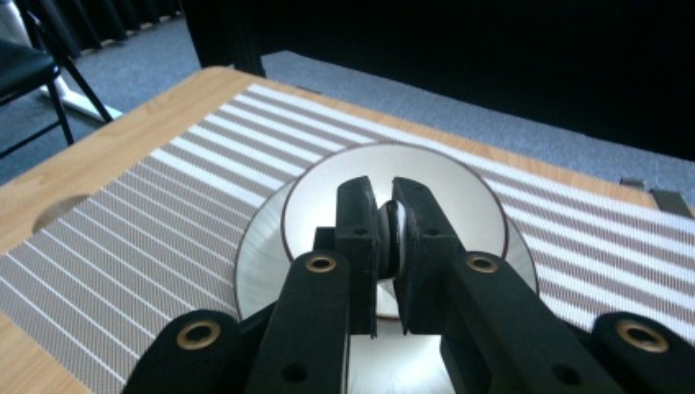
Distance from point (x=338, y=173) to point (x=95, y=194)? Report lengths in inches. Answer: Around 9in.
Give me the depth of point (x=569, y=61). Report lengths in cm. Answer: Close to 97cm.
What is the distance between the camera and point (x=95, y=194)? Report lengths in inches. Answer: Depth: 12in.
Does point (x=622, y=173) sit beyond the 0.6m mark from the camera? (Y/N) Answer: Y
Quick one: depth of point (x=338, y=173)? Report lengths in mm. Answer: Close to 216mm.
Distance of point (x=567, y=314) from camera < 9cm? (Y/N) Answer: N
